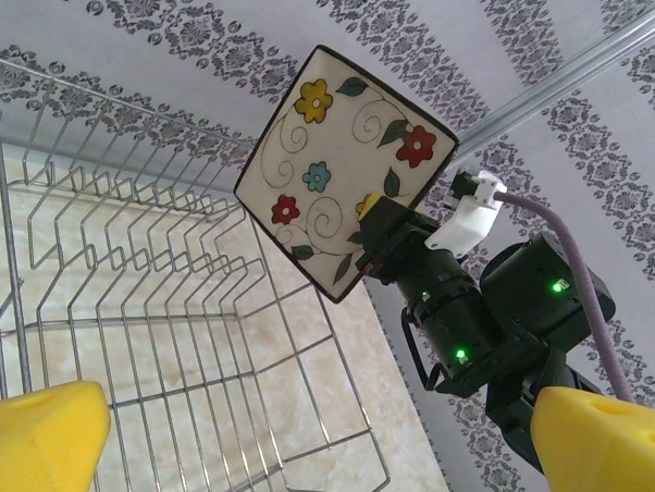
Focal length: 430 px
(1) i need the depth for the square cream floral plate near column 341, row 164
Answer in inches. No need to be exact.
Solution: 19
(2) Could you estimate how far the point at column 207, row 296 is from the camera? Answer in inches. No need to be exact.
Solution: 21
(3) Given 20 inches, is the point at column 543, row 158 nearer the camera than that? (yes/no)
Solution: No.
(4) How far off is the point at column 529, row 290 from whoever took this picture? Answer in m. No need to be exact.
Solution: 0.30
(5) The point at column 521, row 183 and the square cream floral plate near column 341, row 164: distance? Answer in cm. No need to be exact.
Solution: 48
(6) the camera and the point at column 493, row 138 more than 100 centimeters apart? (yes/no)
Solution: No.
